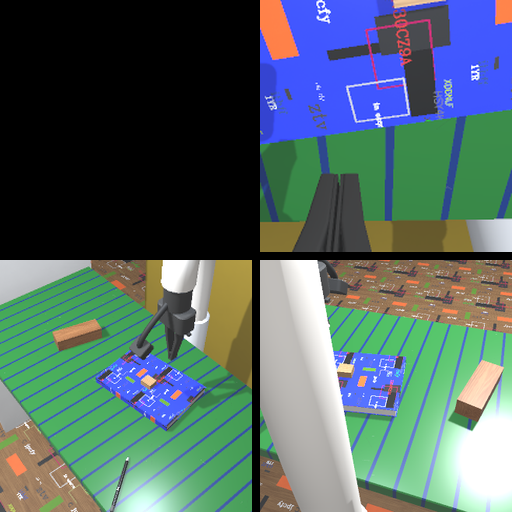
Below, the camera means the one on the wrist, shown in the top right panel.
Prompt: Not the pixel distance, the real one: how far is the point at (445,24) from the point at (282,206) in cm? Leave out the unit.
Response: 20.3

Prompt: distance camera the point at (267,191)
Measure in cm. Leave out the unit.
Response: 27.8

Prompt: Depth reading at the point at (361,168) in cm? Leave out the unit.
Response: 26.5

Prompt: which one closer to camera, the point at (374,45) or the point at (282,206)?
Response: point at (374,45)

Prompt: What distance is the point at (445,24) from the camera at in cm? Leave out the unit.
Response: 17.4

